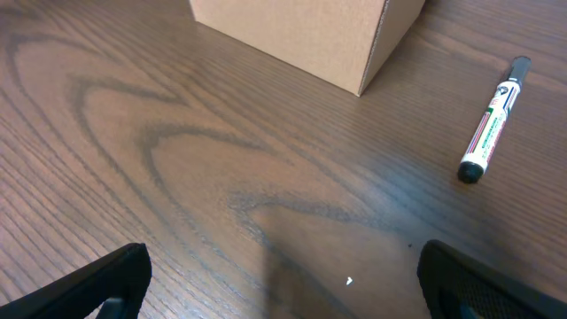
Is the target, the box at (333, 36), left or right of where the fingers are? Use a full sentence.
With the gripper as reference, the box at (333, 36) sits to the right.

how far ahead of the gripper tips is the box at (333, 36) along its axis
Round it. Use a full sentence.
Along the gripper's pointing direction, the box at (333, 36) lies ahead of the fingertips by 16 centimeters.

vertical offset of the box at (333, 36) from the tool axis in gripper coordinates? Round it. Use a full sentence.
The TCP, moving up or down in the end effector's frame to center on the box at (333, 36), needs to go 6 centimeters up.

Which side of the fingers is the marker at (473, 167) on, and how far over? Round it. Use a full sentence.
The lateral move that lines the hand up with the marker at (473, 167) is 13 centimeters right.

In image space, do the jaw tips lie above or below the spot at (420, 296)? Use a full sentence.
In the picture, the jaw tips are above the spot at (420, 296).

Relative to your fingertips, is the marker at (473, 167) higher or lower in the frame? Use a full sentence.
In the frame, the marker at (473, 167) appears higher than the fingertips.

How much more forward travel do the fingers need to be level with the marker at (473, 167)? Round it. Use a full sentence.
The along-axis distance from the fingertips to the marker at (473, 167) works out to 10 centimeters.

